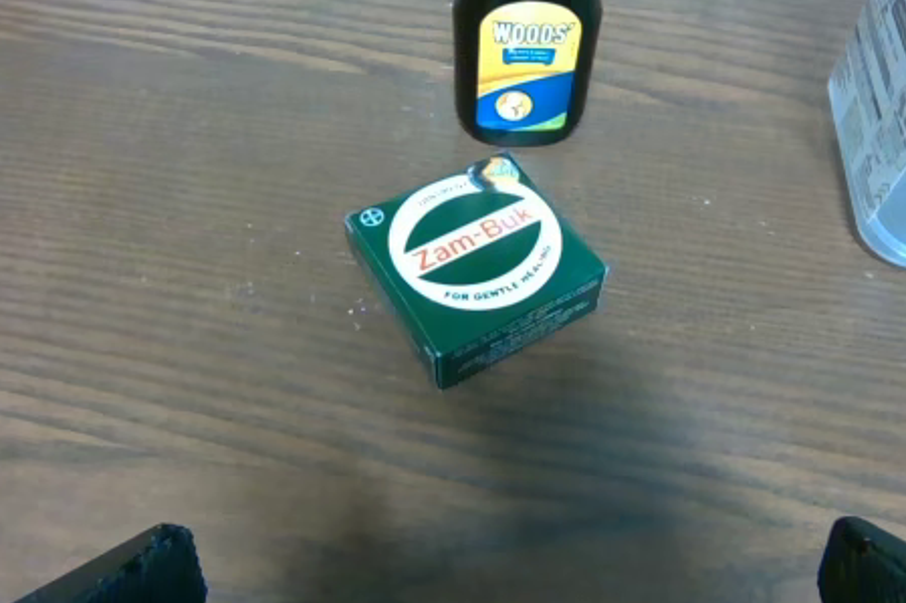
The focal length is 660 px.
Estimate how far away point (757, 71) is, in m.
0.30
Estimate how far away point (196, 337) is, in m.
0.22
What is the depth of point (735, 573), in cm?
18.8
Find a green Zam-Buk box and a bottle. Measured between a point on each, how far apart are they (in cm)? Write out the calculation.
Green Zam-Buk box: at (487, 271), depth ~ 20.9 cm
Bottle: at (527, 3), depth ~ 21.9 cm
Offset across the image ~ 9.2 cm
Depth offset = 21.9 - 20.9 = 1.0 cm
Straight-line distance = sqrt(offset across the image**2 + depth offset**2) = sqrt(9.2**2 + 1.0**2) = 9.3 cm
